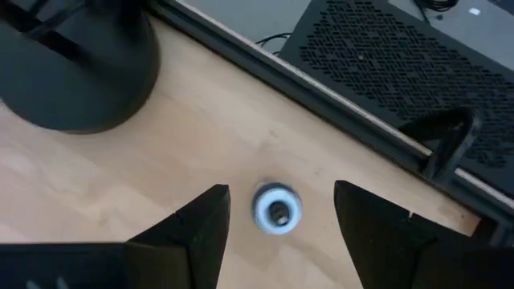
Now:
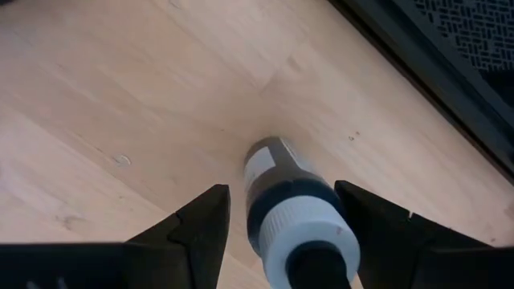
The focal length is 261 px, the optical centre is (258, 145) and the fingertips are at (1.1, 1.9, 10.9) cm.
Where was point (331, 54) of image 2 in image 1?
[294, 125]
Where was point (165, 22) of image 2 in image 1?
[199, 121]
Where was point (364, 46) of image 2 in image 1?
[312, 118]
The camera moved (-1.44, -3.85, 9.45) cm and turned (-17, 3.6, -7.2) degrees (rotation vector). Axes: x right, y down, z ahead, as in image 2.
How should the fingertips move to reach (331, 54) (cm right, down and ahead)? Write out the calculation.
Same point in image 1: (294, 125)
Lens distortion: small
With the camera's turn undone = (294, 125) rotated by (17, -3.6, 7.2) degrees = (287, 48)
Disparity in x = 287 - 331 = -44 px
Pixels from centre = 287 - 258 = 29 px
Depth = (focal length · move right - pixels from centre · move ahead) / disparity = (261 · (-1.44) - 29 · 9.45) / (-44) = (-375.84 - 274.05) / (-44) = -649.89 / (-44) = 14.8 cm
Right of the camera = (x - centre x) · depth / focal length = (331 - 258) · 14.8 / 261 = 4.1 cm
Down from the camera = (y - centre y) · depth / focal length = (54 - 145) · 14.8 / 261 = -5.2 cm
Offset = (right, down, depth) - fingertips = (4.1, -5.2, 14.8) - (1.1, 1.9, 10.9) = (3.0, -7.1, 3.9) cm
Between the fingers? no
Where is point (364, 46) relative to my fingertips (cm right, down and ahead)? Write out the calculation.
Same point in image 1: (312, 118)
Lens distortion: small
With the camera's turn undone = (312, 118) rotated by (17, -3.6, 7.2) degrees = (307, 42)
Disparity in x = 307 - 364 = -57 px
Pixels from centre = 307 - 258 = 49 px
Depth = (focal length · move right - pixels from centre · move ahead) / disparity = (261 · (-1.44) - 49 · 9.45) / (-57) = (-375.84 - 463.05) / (-57) = -838.89 / (-57) = 14.7 cm
Right of the camera = (x - centre x) · depth / focal length = (364 - 258) · 14.7 / 261 = 6.0 cm
Down from the camera = (y - centre y) · depth / focal length = (46 - 145) · 14.7 / 261 = -5.6 cm
Offset = (right, down, depth) - fingertips = (6.0, -5.6, 14.7) - (1.1, 1.9, 10.9) = (4.9, -7.5, 3.8) cm
Between the fingers? no
